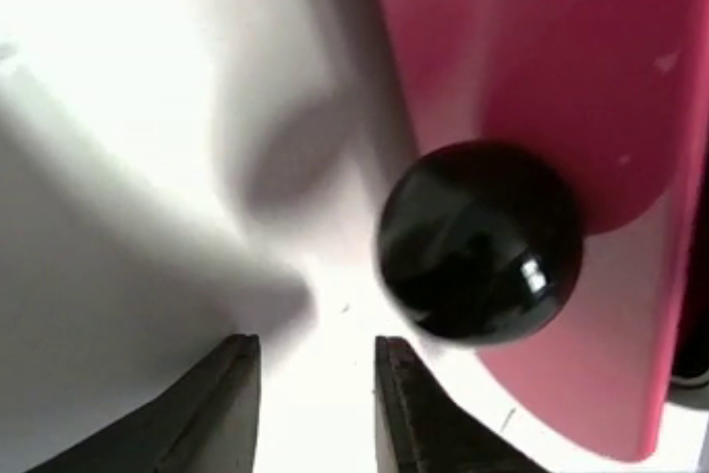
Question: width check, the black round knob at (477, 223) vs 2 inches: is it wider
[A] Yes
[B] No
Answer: B

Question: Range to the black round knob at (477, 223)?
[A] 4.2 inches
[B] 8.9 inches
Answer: A

